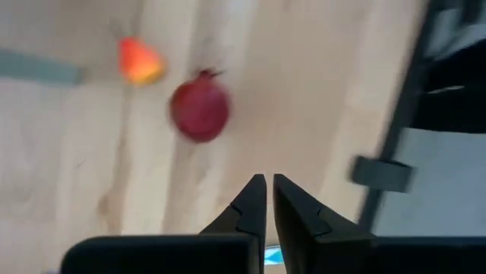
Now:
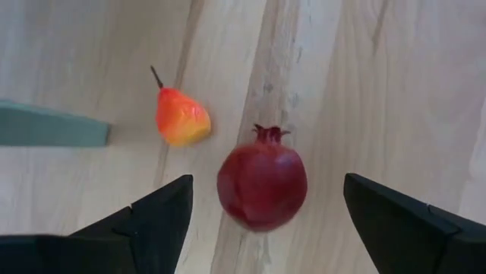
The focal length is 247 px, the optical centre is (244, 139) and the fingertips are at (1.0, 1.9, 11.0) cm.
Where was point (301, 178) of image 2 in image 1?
[225, 104]
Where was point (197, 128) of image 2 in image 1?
[152, 70]
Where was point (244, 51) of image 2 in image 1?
[187, 11]
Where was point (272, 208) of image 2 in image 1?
[204, 123]
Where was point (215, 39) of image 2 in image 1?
out of view
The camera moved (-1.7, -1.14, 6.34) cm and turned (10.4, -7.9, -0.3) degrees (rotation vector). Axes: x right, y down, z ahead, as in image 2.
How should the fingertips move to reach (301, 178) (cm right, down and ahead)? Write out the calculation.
Match in image 1: (225, 104)
Lens distortion: small
With the camera's turn undone = (225, 104) rotated by (-10.4, 7.9, 0.3) degrees = (259, 149)
Shift in x = 259 - 301 = -42 px
Pixels from centre = 259 - 244 = 15 px
Depth = (focal length * move right - pixels from centre * move ahead) / shift = (247 * (-1.7) - 15 * 6.34) / (-42) = (-419.9 - 95.1) / (-42) = -515 / (-42) = 12.3 cm
Right of the camera = (x - centre x) * depth / focal length = (301 - 244) * 12.3 / 247 = 2.8 cm
Down from the camera = (y - centre y) * depth / focal length = (178 - 139) * 12.3 / 247 = 1.9 cm
From the fingertips = (right, down, depth) - fingertips = (2.8, 1.9, 12.3) - (1.0, 1.9, 11.0) = (1.8, 0.0, 1.3) cm
Is that point where the fingertips would close? maybe
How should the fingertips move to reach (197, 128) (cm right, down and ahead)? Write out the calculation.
Match in image 1: (152, 70)
Lens distortion: small, but there's too little parallax to triangulate reliably
Depth: about 13.7 cm
Right of the camera = (x - centre x) * depth / focal length = (197 - 244) * 13.7 / 247 = -2.6 cm
Down from the camera = (y - centre y) * depth / focal length = (128 - 139) * 13.7 / 247 = -0.6 cm
From the fingertips = (right, down, depth) - fingertips = (-2.6, -0.6, 13.7) - (1.0, 1.9, 11.0) = (-3.6, -2.5, 2.7) cm
Is that point where the fingertips would close? no
